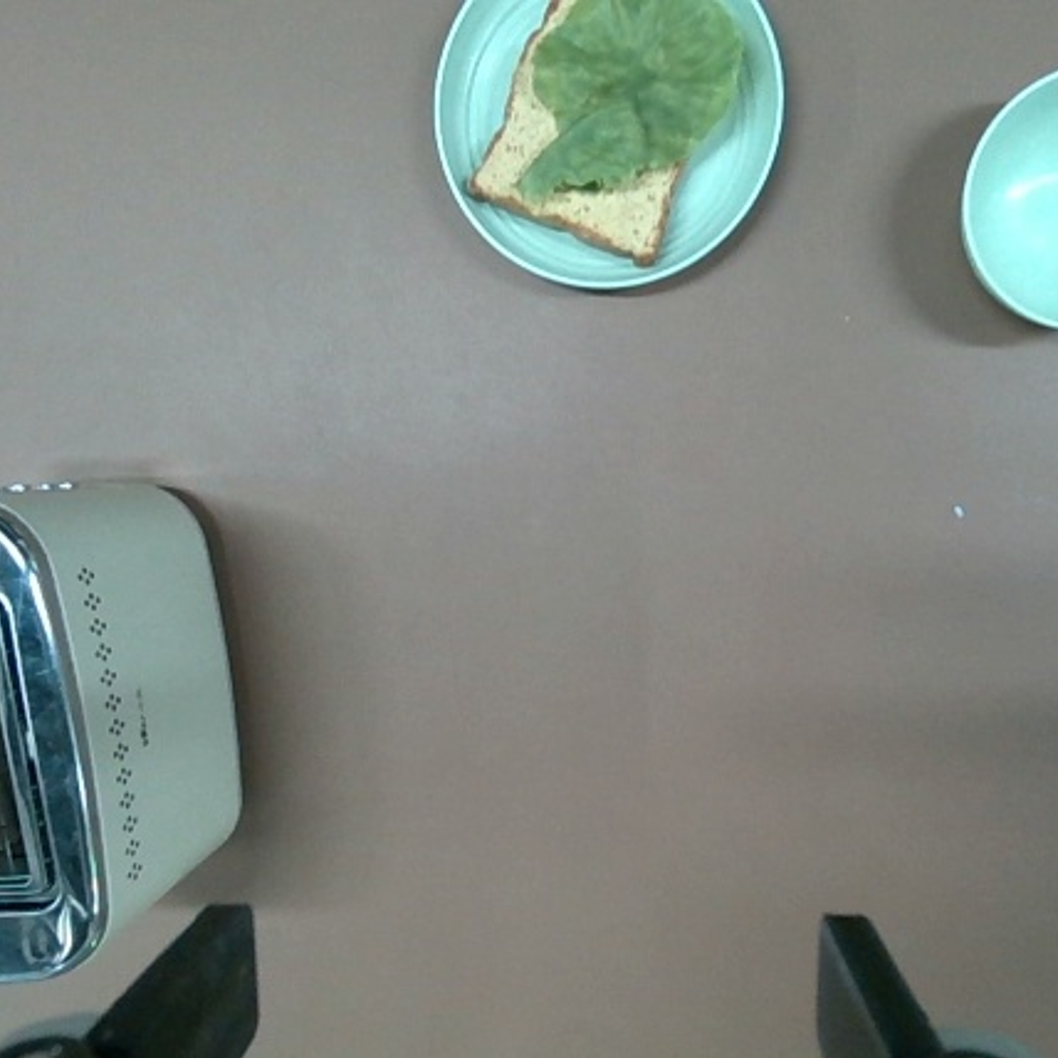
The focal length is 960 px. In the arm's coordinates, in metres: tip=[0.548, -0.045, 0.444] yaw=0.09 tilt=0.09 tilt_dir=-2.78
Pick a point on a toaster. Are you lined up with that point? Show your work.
Toaster: pixel (35, 718)
Going straight down, the gripper lands at: (645, 622)
Gap right in the picture ≈ -0.292 m
Gap up in the picture ≈ -0.024 m
Picture right, in the arm's axes = (cos(yaw), sin(yaw)) = (cos(0.09), sin(0.09)) = (0.996, 0.090)
Picture up, in the arm's axes = (-sin(yaw), cos(yaw)) = (-0.090, 0.996)
Move = gap right · picture right + gap up · picture up = -0.292 · (0.996, 0.090) + (-0.024) · (-0.090, 0.996) = (-0.289, -0.050) m
Goal = tip + move = (0.548, -0.045) + (-0.289, -0.050) = (0.259, -0.095) m
Length of the move = √((-0.289)² + (-0.050)²) = 0.293 m
Lined up (within 0.02 m)? 0.293 ≥ 0.02, so no
